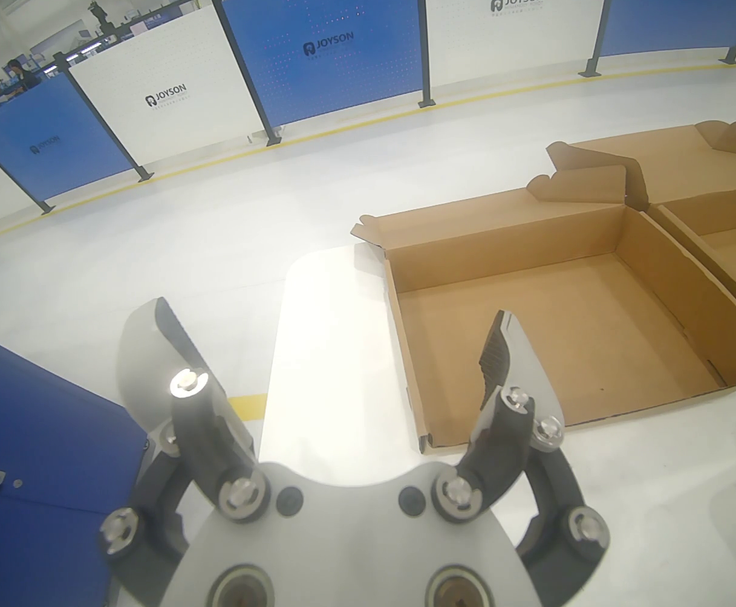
Work out how far the spot at pixel (x=290, y=187) is from the camera's viewpoint. Use metres.

2.13

Which of the spot at pixel (x=435, y=386) and the spot at pixel (x=461, y=143) is the camera farther from?

spot at pixel (x=461, y=143)

What depth would a depth sensor at the camera report for the spot at pixel (x=515, y=23)? Use metres.

2.12

